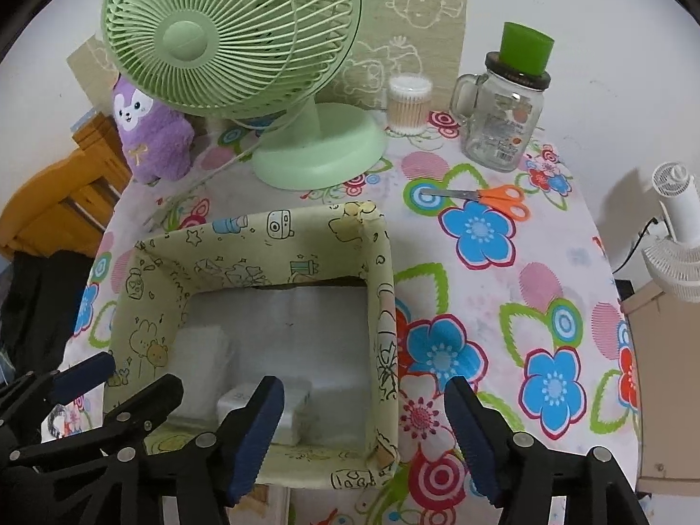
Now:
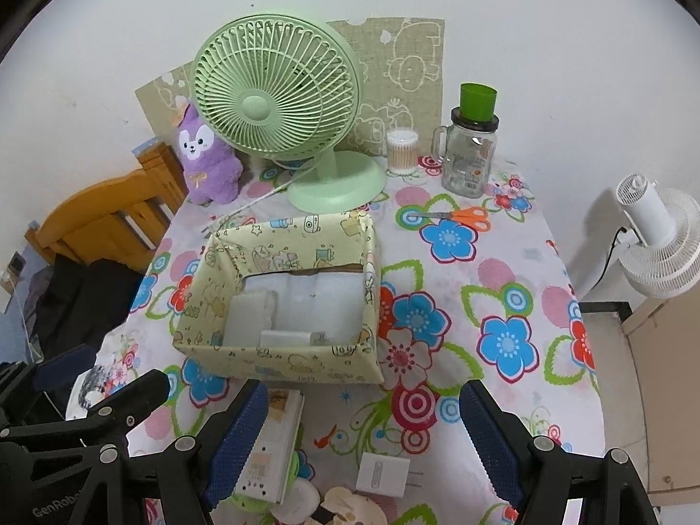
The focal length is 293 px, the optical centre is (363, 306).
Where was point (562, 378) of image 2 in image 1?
[607, 425]
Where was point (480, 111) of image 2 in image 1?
[529, 60]
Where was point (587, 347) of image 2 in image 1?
[633, 382]
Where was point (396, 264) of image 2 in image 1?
[409, 269]
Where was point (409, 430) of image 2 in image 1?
[431, 509]
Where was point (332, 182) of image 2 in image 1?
[313, 145]
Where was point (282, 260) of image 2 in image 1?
[240, 276]
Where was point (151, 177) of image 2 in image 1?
[91, 156]
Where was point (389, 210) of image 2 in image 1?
[394, 184]
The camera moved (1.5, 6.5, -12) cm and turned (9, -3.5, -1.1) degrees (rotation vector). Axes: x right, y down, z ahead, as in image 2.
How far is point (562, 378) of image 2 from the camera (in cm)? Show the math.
In image 1: (607, 425)
Lens distortion: too large to triangulate
Depth ≈ 28.0 cm
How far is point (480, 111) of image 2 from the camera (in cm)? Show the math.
In image 1: (529, 60)
Lens distortion: too large to triangulate
Depth ≈ 31.0 cm
